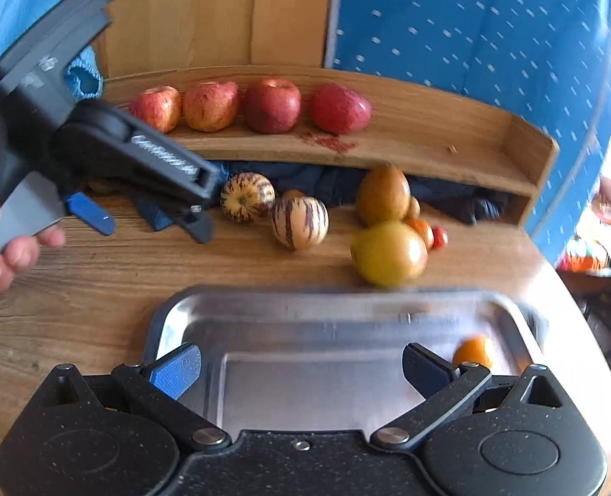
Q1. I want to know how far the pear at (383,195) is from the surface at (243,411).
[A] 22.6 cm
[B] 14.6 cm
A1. [A]

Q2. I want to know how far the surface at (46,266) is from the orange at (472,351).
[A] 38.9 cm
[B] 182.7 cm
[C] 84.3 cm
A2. [A]

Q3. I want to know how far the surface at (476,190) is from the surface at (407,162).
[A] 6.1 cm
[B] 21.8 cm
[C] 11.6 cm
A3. [C]

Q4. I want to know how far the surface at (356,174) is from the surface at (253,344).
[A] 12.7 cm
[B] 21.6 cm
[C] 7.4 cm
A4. [B]

